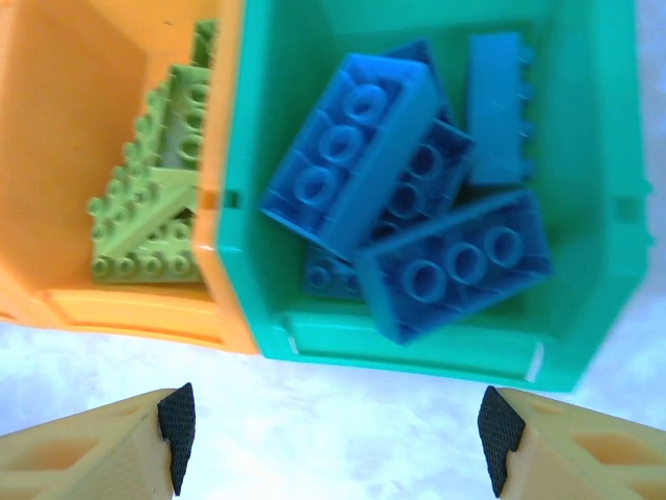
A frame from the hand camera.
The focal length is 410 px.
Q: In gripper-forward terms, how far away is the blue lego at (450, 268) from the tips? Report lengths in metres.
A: 0.049m
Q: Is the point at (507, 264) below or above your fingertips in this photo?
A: Above
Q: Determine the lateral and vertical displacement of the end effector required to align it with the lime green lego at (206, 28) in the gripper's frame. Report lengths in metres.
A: Left 0.065m / up 0.086m
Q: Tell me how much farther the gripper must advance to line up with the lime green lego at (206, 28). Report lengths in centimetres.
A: 17.1cm
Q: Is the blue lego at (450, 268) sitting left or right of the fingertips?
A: Right
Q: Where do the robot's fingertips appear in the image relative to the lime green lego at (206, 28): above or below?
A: Below
